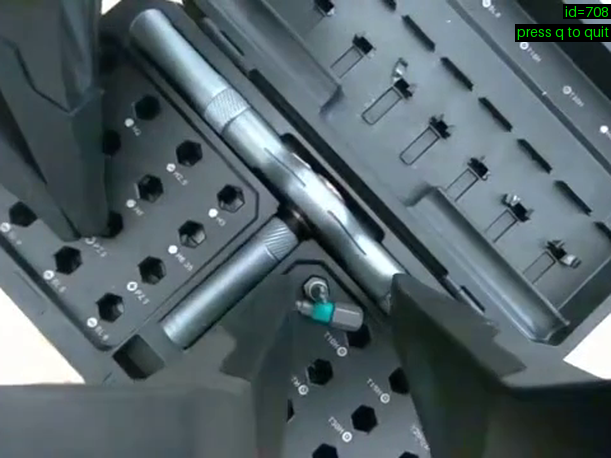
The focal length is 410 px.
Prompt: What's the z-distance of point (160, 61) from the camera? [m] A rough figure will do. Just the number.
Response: 0.12

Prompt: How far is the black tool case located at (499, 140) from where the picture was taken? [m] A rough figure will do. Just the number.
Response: 0.14

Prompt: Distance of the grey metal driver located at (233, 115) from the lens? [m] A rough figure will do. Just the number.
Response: 0.12

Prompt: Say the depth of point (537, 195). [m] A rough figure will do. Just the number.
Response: 0.14

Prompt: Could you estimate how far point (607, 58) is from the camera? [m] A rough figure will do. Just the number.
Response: 0.14

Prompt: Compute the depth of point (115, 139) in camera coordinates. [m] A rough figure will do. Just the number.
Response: 0.13

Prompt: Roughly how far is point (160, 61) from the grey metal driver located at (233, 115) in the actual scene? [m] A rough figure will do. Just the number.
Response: 0.03

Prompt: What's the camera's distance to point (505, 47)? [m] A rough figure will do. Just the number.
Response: 0.14

